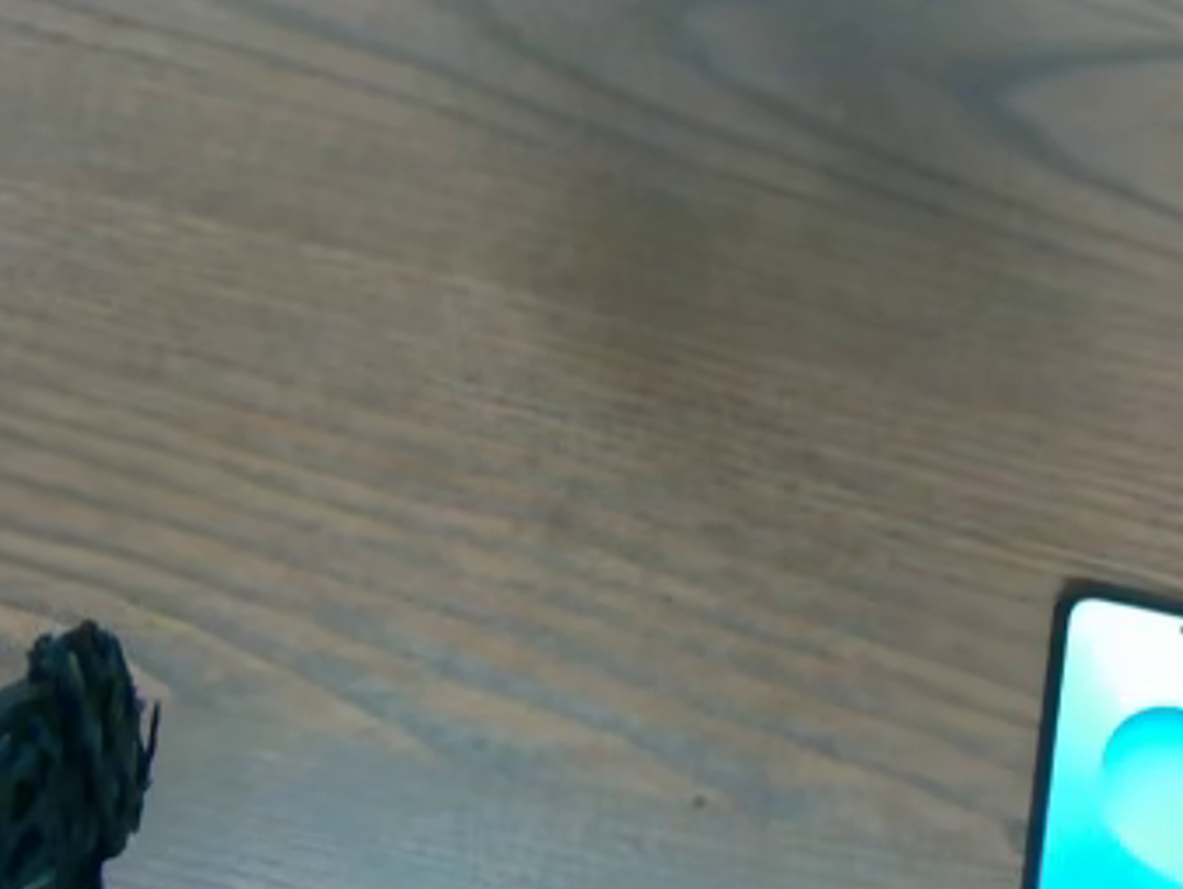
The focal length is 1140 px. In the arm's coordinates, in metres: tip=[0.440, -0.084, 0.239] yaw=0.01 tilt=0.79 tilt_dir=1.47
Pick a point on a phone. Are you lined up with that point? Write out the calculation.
Phone: pixel (1156, 656)
Where the gripper would land if it went straight down: (578, 724)
Gap right in the image ≈ 0.172 m
Gap up in the image ≈ 0.021 m
Image right, in the arm's axes = (cos(yaw), sin(yaw)) = (cos(0.01), sin(0.01)) = (1.000, 0.010)
Image up, in the arm's axes = (-sin(yaw), cos(yaw)) = (-0.010, 1.000)
Move = gap right * image right + gap up * image up = 0.172 * (1.000, 0.010) + 0.021 * (-0.010, 1.000) = (0.172, 0.023) m
New position = tip + move = (0.440, -0.084) + (0.172, 0.023) = (0.612, -0.061) m
Length of the move = sqrt(0.172^2 + 0.023^2) = 0.174 m
Lined up (within 0.02 m)? 0.174 >= 0.02, so no
